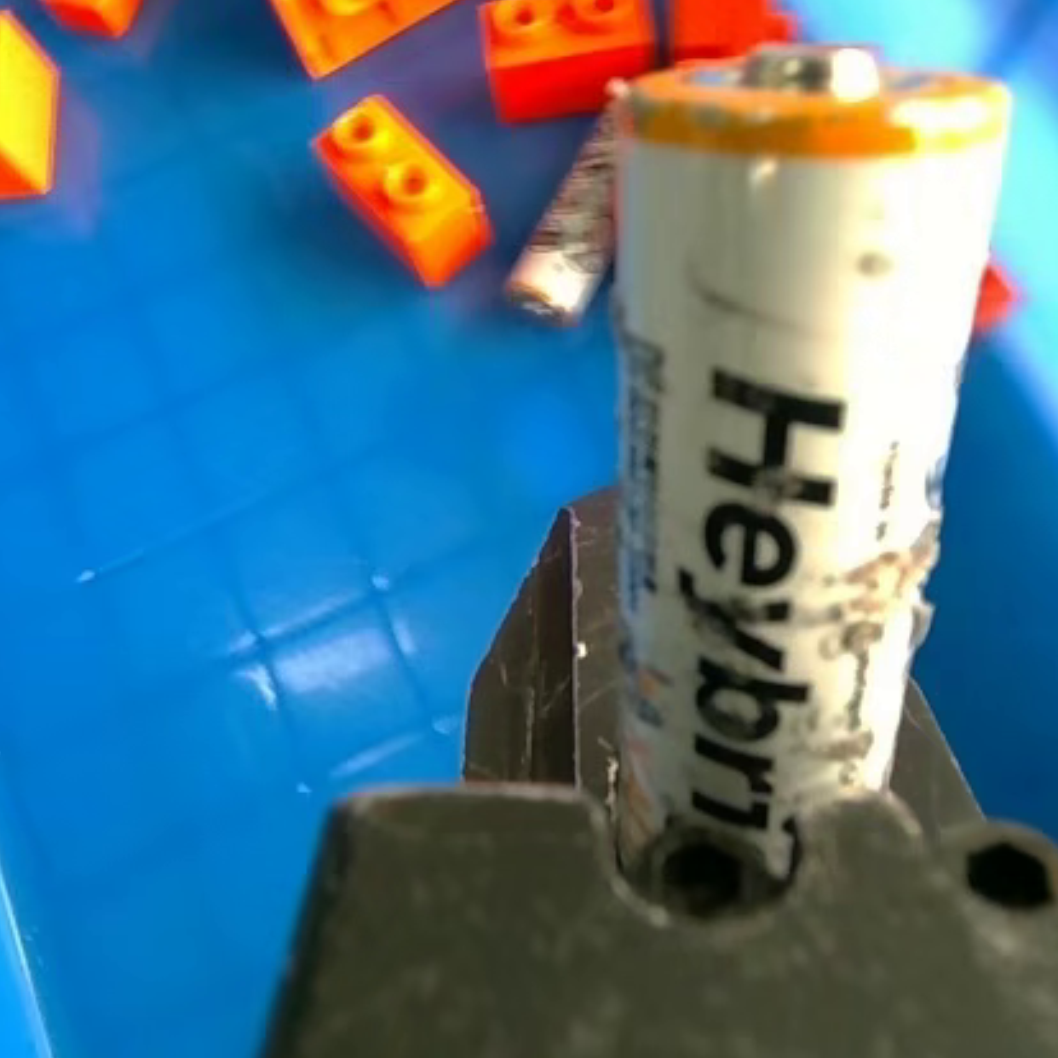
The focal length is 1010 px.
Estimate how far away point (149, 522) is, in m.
0.18
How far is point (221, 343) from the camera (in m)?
0.19
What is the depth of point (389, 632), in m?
0.17
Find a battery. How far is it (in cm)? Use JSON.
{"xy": [806, 200], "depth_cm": 5.2}
